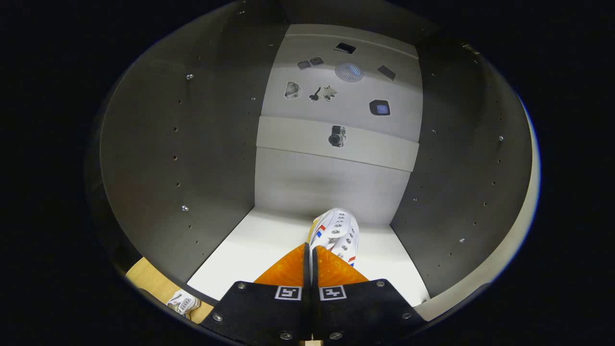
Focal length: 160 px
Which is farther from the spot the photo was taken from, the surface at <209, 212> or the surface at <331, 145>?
the surface at <331, 145>
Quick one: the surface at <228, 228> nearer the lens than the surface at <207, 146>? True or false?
false
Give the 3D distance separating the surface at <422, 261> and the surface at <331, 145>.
approximately 291 mm
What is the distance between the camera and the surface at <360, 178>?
approximately 305 mm
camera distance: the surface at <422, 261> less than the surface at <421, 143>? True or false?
true
